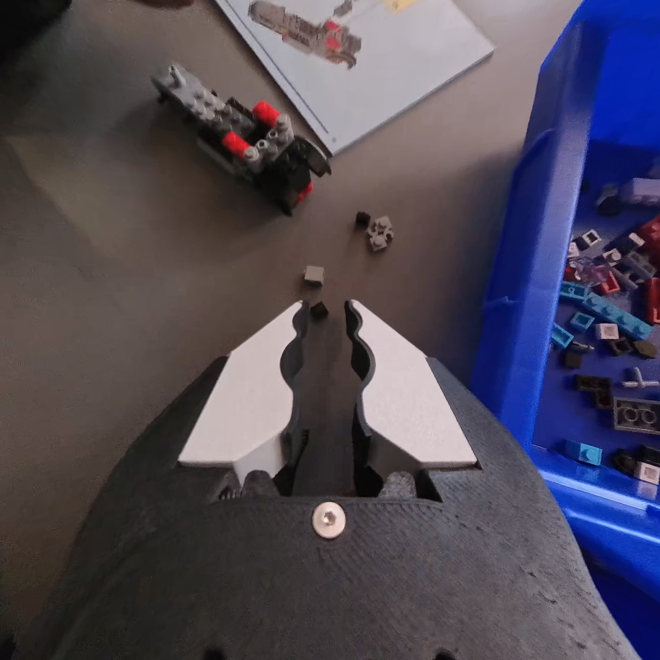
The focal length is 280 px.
Comparing point (24, 39) and the small grey brick seen at (314, 276), the more distant object is point (24, 39).
The distance from the camera to the small black brick seen at (318, 309) is 15.8 cm.
The depth at the instruction sheet seen at (364, 67) is 18.0 cm.
Point (404, 127) is at a depth of 17.4 cm.
The distance between the lens and the grey counter seen at (107, 285) is 17.0 cm.
Comparing point (550, 311) with point (468, 3), the nearer to the camera is point (550, 311).
The estimated depth of point (24, 303) from the camera is 17.1 cm.
